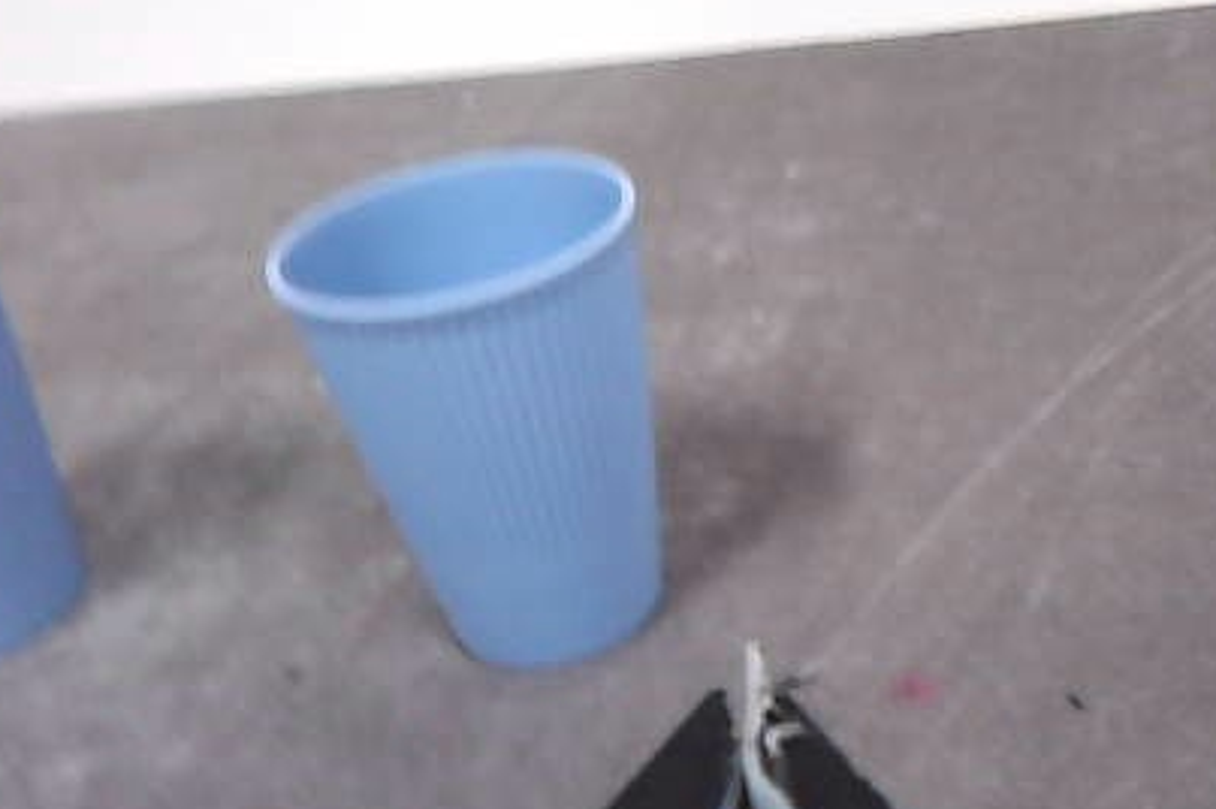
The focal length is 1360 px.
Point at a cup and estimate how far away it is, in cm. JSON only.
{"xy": [529, 475], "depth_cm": 30.0}
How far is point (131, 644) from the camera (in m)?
0.37
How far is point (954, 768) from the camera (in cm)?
28.8
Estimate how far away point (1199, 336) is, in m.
0.42
